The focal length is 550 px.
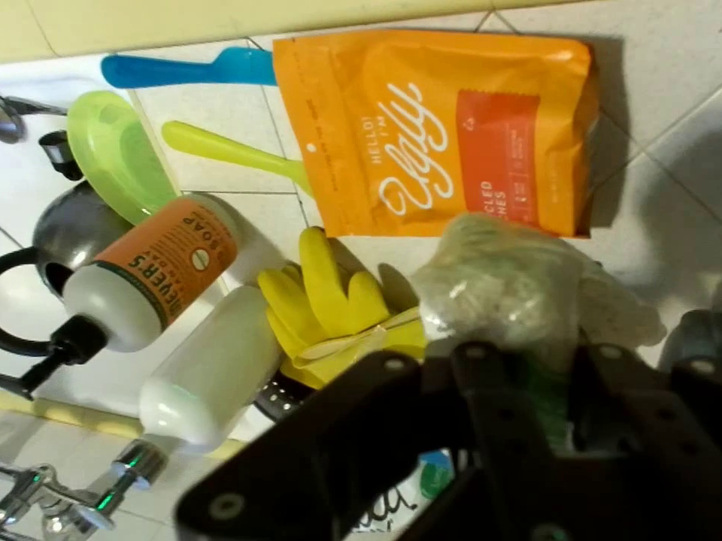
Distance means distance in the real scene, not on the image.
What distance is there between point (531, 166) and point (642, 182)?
3.16 inches

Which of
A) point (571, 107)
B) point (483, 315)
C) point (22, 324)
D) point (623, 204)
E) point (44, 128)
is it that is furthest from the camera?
point (22, 324)

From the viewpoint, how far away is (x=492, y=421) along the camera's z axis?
9.3cm

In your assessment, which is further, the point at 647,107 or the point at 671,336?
the point at 671,336

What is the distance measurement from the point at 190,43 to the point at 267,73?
0.057 m

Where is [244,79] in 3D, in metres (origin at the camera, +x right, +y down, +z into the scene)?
(-0.073, -0.122, 0.361)

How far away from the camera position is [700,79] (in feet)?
0.838

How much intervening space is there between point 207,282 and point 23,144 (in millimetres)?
506

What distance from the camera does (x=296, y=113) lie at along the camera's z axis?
34.3 cm

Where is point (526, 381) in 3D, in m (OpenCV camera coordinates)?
(0.041, 0.027, 0.133)

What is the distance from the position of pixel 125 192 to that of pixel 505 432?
2.189 feet

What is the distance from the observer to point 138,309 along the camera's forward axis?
14.80 inches

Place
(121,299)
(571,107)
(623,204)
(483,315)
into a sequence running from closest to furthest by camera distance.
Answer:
(483,315), (571,107), (623,204), (121,299)

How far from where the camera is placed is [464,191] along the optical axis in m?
0.304

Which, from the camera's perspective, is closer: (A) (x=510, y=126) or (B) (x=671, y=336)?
(A) (x=510, y=126)

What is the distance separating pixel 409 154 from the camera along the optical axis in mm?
316

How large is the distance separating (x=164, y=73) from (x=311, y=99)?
120 millimetres

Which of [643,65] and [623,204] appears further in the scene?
[623,204]

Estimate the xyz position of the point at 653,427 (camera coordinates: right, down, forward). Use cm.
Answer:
(5.0, 2.7, 8.9)

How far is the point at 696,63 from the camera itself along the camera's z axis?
0.829 ft

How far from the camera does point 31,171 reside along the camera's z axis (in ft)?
2.631

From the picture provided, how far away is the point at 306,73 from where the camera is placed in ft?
1.058

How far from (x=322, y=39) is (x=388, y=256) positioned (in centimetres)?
16.0
